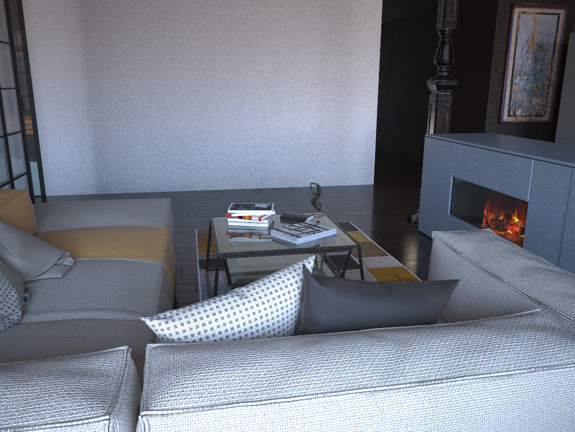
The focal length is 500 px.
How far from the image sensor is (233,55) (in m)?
5.71

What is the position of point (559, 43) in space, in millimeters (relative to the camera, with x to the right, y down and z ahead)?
(3483, -2252, 6375)

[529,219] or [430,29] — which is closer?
[529,219]

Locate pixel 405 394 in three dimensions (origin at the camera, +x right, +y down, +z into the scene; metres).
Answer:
(0.24, 0.35, 1.01)

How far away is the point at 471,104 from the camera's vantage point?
6828 millimetres

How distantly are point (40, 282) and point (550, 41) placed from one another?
6622 mm

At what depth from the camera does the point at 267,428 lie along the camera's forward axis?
95 cm

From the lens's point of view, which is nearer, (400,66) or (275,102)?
(275,102)

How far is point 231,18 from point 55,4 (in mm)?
1843

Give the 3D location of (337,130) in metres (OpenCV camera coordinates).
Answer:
(0.62, -1.09, 6.16)

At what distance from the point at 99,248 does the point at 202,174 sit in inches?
138

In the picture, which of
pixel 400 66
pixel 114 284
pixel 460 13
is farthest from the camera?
pixel 400 66

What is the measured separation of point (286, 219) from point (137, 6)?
3.62 meters

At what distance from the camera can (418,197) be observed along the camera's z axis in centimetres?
567

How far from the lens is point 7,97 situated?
4.21 metres

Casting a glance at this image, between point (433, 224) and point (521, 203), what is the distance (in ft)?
3.60

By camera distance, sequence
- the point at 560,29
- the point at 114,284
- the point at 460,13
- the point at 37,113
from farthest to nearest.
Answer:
the point at 460,13 → the point at 560,29 → the point at 37,113 → the point at 114,284

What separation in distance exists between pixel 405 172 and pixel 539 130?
185cm

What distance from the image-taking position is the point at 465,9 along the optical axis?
6.85 m

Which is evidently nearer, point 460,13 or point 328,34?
point 328,34

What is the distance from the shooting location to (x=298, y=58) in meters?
5.85

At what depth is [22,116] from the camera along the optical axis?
4.52 meters

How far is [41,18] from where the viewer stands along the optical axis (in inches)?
206
